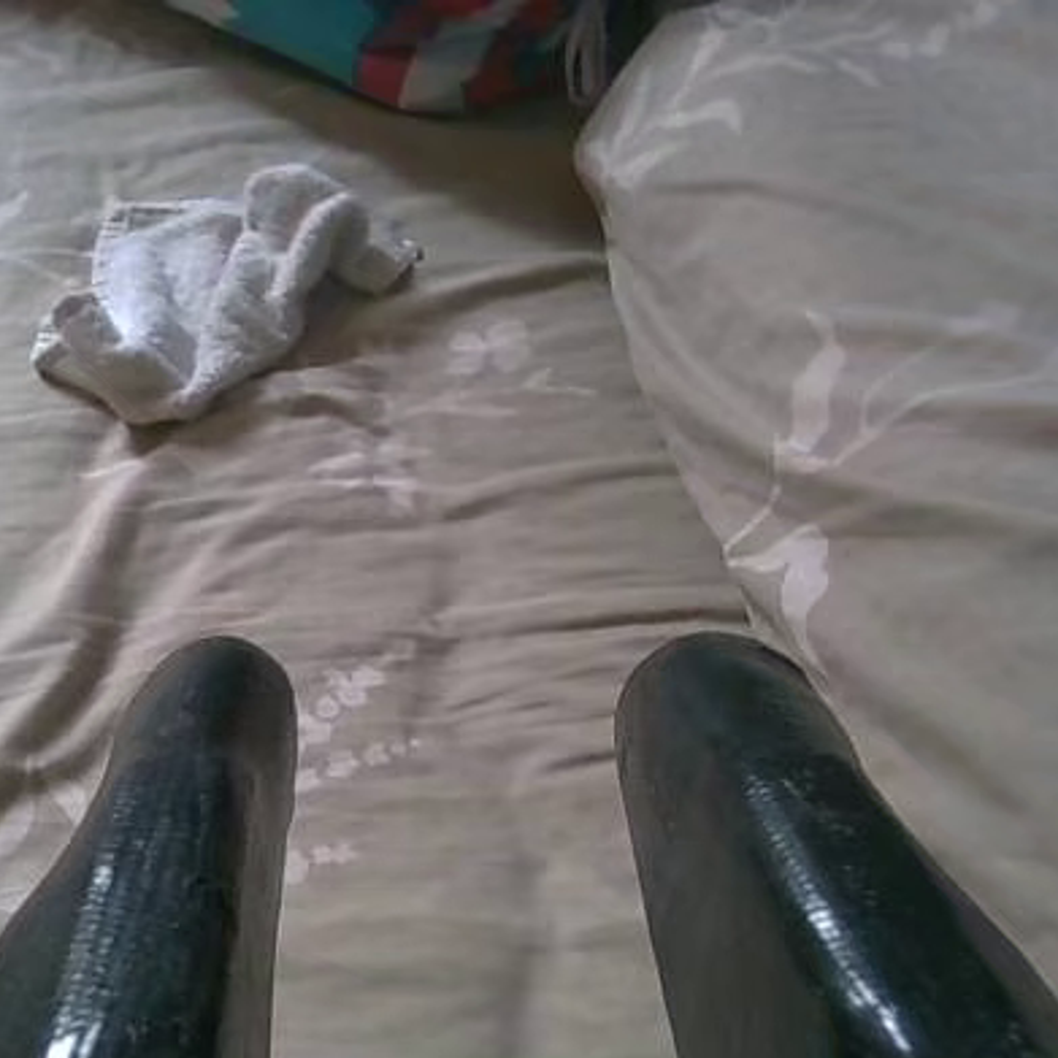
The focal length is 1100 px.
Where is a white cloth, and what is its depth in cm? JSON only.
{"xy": [190, 309], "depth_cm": 55.4}
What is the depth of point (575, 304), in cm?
55.4
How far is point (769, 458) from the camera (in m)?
0.392
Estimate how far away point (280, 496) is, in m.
0.506
